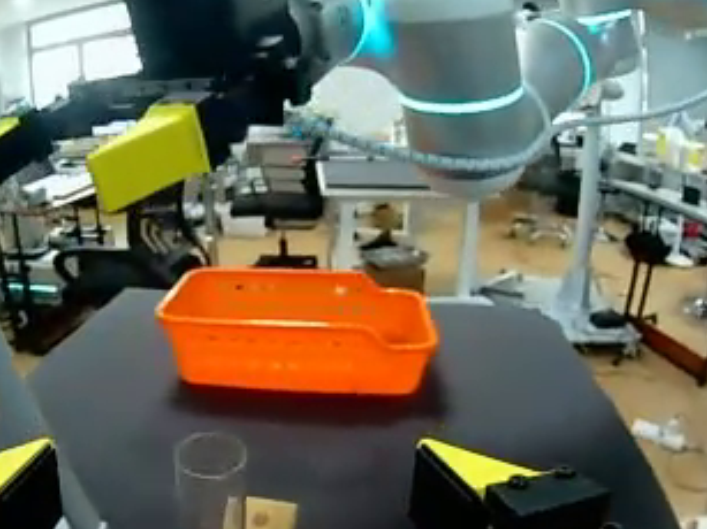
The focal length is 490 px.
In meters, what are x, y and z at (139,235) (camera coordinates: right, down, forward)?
(-0.687, -0.095, 1.472)

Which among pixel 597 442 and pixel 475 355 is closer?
pixel 597 442

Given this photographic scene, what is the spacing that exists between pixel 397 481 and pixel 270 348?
0.608 feet

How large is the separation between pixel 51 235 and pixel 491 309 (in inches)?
114.36

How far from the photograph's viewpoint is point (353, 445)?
433mm

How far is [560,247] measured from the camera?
12.575 feet

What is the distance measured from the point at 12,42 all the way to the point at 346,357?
21.748 ft

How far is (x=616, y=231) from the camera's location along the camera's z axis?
451.7 cm

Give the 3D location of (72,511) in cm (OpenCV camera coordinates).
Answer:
(-18.4, 17.5, 26.6)

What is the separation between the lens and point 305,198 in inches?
105.43

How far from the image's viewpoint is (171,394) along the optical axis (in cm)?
48.4

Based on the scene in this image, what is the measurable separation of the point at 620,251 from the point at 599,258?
0.381m

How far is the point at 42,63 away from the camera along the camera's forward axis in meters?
4.814

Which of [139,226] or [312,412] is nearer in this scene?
[312,412]

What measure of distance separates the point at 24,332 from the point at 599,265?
3.843 metres

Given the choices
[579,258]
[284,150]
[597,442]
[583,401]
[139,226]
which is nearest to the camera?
[597,442]

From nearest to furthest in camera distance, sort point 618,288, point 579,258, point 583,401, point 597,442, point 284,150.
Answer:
point 597,442
point 583,401
point 579,258
point 618,288
point 284,150

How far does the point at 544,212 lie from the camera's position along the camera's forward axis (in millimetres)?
4716

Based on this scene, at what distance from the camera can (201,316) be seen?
600 mm

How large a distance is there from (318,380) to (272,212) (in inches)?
84.35

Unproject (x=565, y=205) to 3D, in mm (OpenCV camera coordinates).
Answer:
(2182, -577, 4627)

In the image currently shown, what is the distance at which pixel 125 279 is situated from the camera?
1.487 metres
